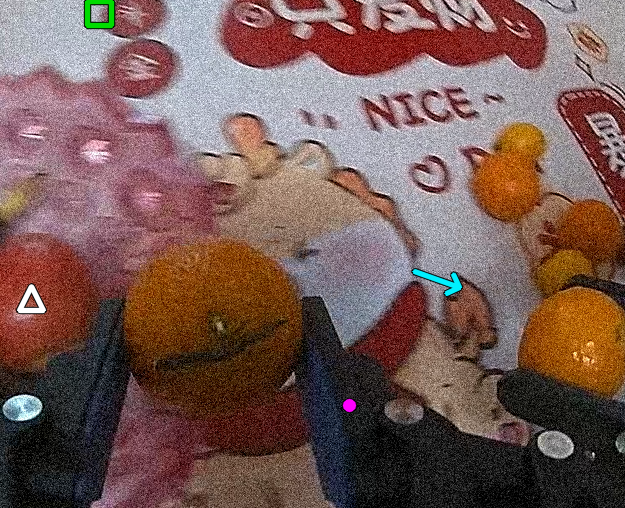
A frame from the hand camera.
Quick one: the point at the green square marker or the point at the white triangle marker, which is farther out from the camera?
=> The point at the green square marker is further away.
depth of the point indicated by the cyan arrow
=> Around 30.4 centimetres.
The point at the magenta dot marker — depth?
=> I'd estimate 8.8 centimetres.
